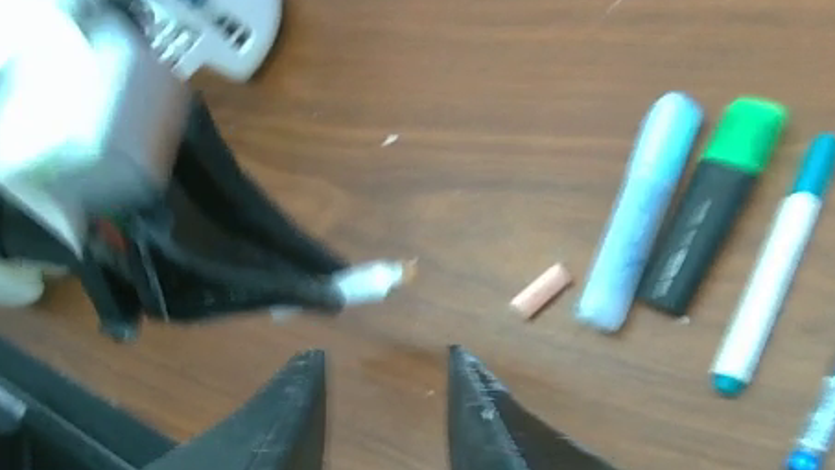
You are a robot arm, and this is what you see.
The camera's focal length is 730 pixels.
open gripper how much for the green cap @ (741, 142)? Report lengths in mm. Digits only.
26
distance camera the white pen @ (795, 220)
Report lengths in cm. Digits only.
31.2
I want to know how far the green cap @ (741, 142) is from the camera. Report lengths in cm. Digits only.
32.6
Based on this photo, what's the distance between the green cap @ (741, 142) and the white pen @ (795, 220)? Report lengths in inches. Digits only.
1.7
